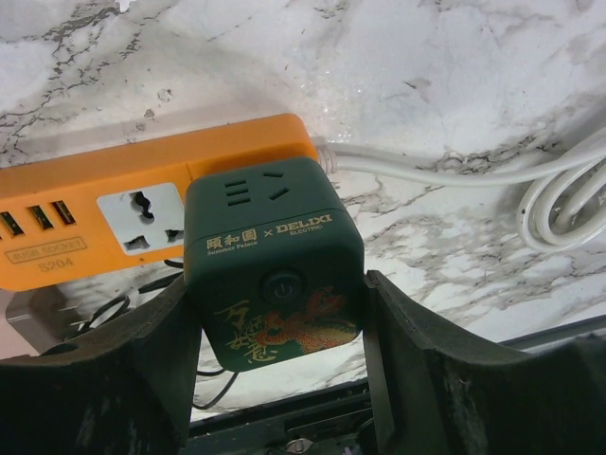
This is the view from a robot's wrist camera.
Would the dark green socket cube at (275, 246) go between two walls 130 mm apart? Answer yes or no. yes
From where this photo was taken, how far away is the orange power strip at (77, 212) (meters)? 0.154 m
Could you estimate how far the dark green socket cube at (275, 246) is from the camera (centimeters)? 10.9 cm
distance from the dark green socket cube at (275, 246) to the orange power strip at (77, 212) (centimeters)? 9.9 cm
